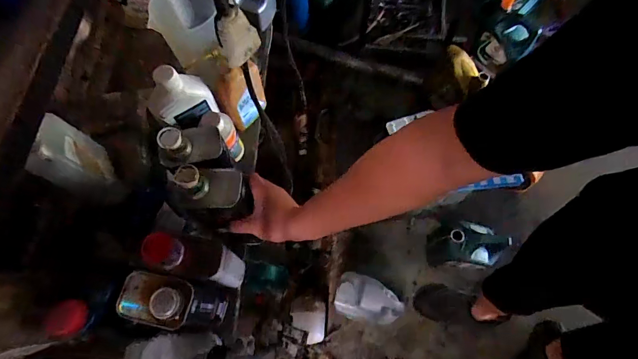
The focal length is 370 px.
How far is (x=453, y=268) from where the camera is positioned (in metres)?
1.299

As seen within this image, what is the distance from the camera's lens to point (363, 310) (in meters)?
0.986

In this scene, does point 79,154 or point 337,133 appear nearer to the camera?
point 79,154

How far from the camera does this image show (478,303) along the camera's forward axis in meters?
1.121

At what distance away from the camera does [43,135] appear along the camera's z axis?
540 mm

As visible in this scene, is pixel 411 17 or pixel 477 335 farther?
pixel 411 17

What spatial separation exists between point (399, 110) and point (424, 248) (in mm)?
570

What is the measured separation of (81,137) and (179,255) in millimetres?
289

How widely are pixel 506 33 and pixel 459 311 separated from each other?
1.000m

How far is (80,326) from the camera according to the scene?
48.3 centimetres

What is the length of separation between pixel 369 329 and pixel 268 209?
82.4cm

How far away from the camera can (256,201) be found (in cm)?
57.0

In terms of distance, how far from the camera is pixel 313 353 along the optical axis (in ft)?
3.872

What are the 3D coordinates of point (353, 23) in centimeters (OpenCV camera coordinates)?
(15.7, -71.5, 168.3)

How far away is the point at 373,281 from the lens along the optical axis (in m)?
1.049

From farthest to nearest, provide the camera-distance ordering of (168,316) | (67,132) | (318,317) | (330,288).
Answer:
(330,288) > (318,317) > (67,132) > (168,316)

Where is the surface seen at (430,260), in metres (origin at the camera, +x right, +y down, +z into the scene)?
(0.403, 0.292, 1.325)

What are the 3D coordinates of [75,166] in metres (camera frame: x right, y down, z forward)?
(-0.385, -0.021, 0.581)

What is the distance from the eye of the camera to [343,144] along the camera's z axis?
1551 millimetres

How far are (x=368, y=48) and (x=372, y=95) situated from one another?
0.192 meters

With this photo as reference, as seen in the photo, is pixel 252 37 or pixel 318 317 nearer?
pixel 252 37

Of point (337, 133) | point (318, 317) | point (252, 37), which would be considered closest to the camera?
point (252, 37)

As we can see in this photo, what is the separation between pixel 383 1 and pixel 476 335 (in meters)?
1.394
